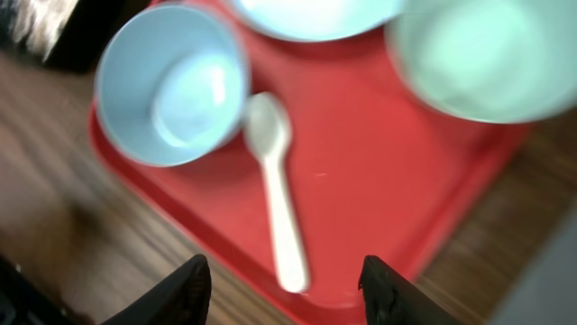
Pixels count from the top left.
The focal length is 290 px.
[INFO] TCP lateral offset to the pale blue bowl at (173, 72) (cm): left: 10.1
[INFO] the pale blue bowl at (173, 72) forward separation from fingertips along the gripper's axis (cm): 19.6
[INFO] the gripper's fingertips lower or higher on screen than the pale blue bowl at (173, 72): lower
